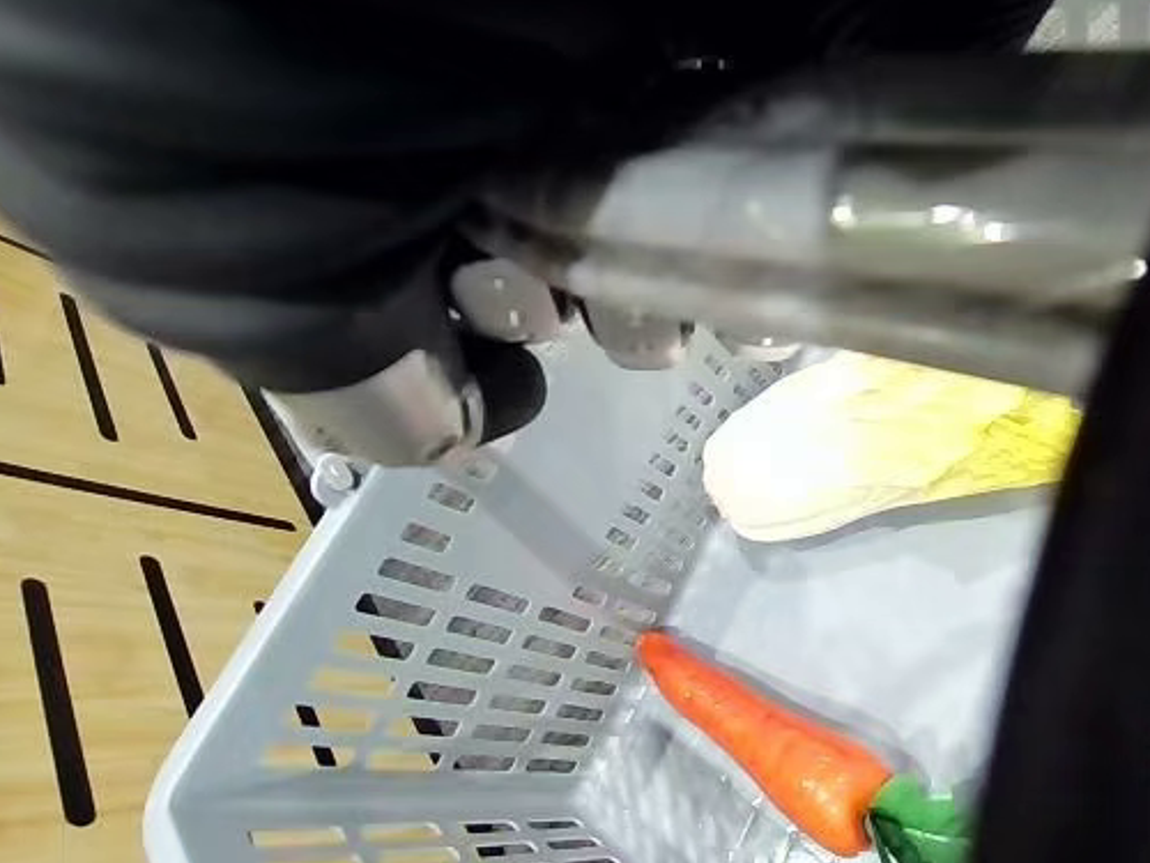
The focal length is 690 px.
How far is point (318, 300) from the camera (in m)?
0.07
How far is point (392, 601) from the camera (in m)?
0.26
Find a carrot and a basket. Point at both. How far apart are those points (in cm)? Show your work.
Carrot: pixel (822, 776), depth ~ 27.8 cm
Basket: pixel (396, 684), depth ~ 25.6 cm
Difference across the image ~ 16.9 cm
Depth difference = 27.8 - 25.6 = 2.2 cm
Straight-line distance = sqrt(difference across the image**2 + depth difference**2) = sqrt(16.9**2 + 2.2**2) = 17.0 cm
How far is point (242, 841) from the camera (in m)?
0.21
